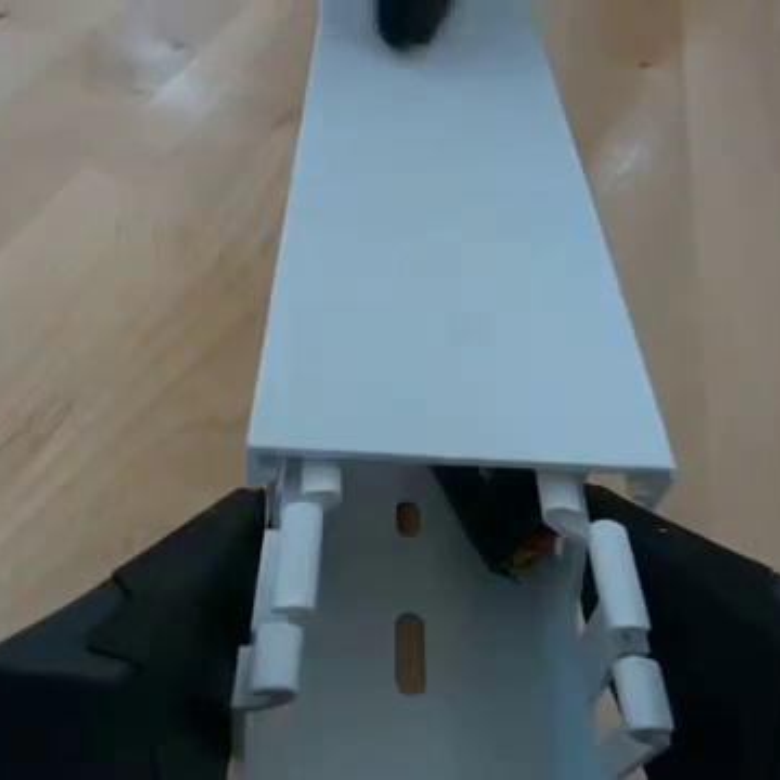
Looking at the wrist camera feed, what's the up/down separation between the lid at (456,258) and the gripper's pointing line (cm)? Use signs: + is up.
4

